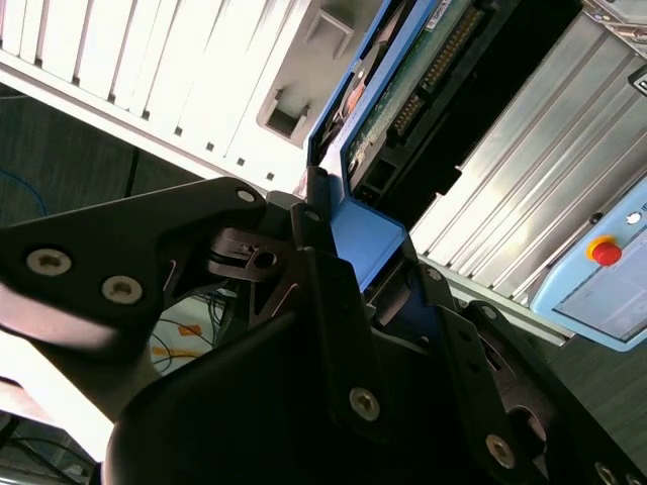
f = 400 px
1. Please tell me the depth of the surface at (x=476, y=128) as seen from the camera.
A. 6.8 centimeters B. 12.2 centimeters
B
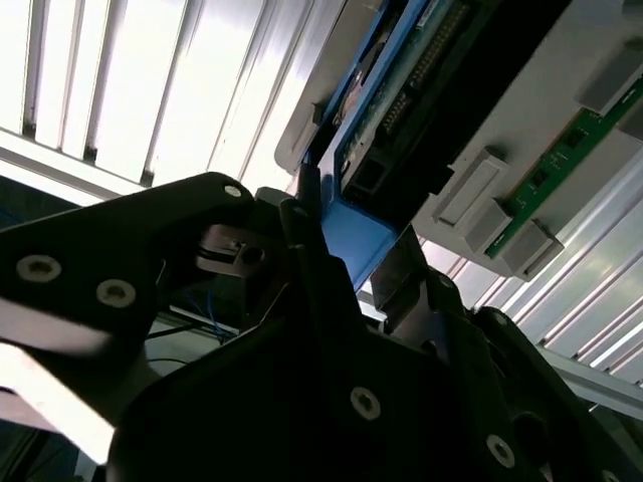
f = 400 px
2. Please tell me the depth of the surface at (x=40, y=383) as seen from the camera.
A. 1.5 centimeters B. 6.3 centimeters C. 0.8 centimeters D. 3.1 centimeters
B
